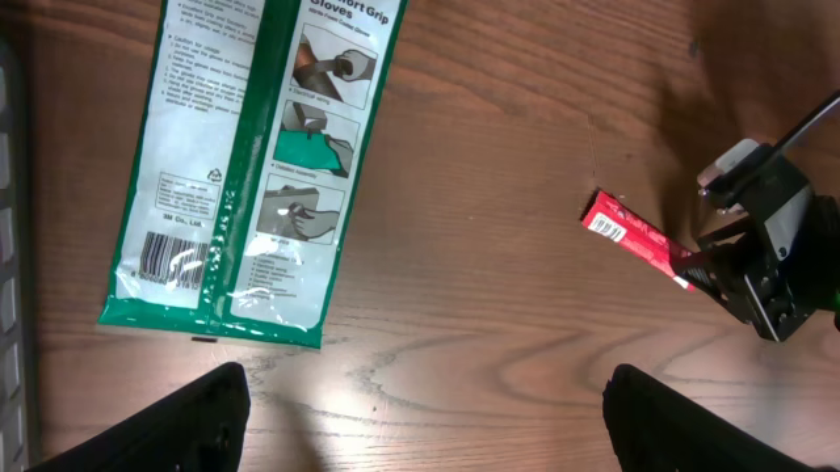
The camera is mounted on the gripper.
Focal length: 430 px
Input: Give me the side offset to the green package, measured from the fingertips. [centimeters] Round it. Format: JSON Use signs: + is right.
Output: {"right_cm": -10}
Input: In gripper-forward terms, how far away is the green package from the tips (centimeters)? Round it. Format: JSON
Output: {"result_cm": 19}
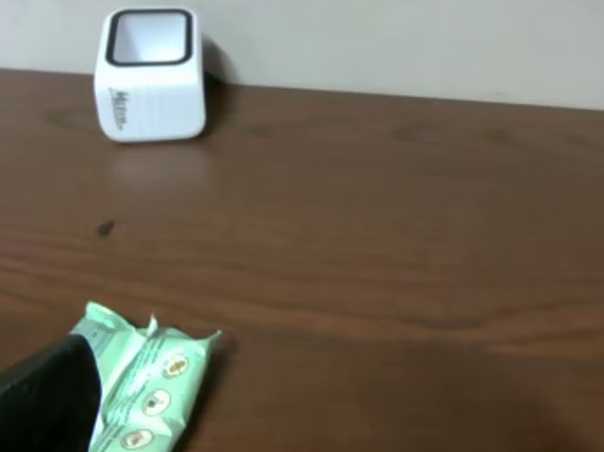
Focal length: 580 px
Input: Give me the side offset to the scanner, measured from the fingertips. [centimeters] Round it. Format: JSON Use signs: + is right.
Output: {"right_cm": -19}
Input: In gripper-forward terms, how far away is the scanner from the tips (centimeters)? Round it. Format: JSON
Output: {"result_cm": 39}
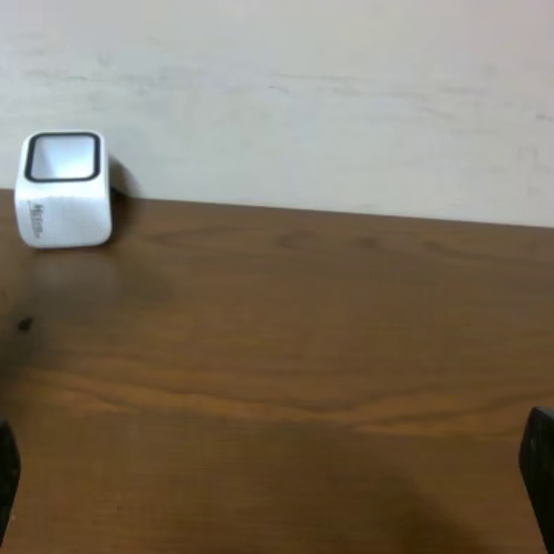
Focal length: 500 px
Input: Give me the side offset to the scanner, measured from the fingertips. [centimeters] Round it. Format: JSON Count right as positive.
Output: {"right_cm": -19}
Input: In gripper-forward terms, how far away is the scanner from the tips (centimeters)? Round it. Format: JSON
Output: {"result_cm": 39}
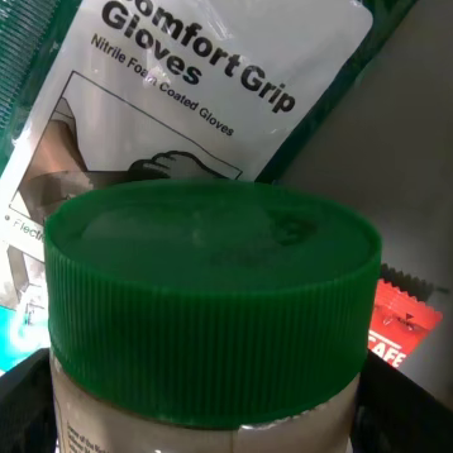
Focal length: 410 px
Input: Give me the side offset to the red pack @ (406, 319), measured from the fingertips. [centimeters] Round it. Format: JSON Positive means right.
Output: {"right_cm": 6}
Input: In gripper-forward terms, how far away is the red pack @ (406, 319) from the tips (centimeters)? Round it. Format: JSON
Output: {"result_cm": 3}
